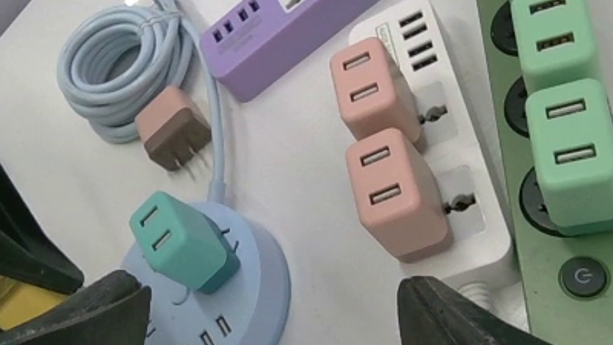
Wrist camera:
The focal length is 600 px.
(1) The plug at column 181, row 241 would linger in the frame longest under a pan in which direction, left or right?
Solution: Left
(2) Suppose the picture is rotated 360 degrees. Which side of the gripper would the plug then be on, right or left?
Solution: Left
